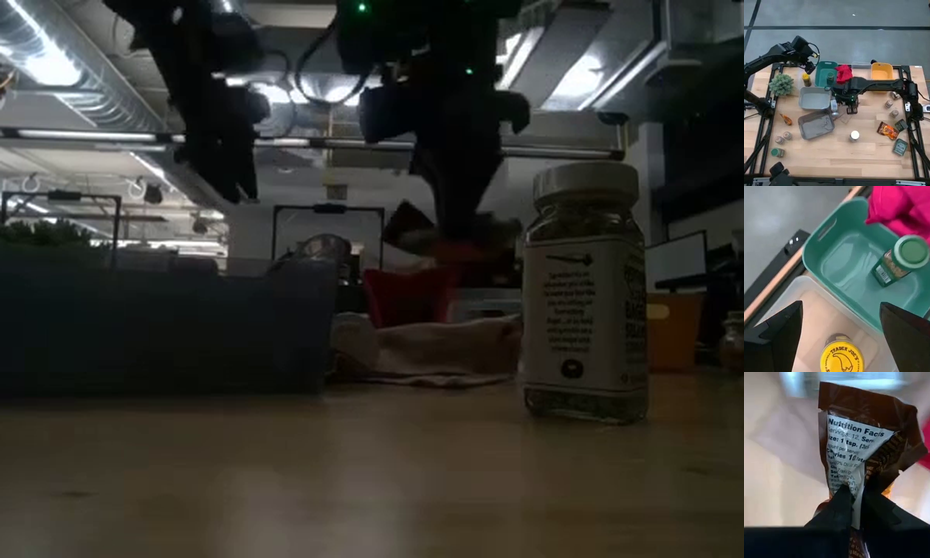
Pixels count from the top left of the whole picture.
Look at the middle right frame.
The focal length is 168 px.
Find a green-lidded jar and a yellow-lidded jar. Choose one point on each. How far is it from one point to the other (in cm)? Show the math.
Green-lidded jar: pixel (903, 261), depth ≈ 20.2 cm
Yellow-lidded jar: pixel (840, 356), depth ≈ 18.4 cm
Gap across the image ≈ 13.3 cm
Depth gap = 20.2 − 18.4 = 1.8 cm
Distance = √(gap across the image² + depth gap²) = √(13.3² + 1.8²) = 13.4 cm
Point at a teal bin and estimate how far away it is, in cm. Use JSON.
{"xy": [831, 253], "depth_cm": 32.1}
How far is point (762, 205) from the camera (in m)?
1.325
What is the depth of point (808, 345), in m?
0.293
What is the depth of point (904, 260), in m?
0.203
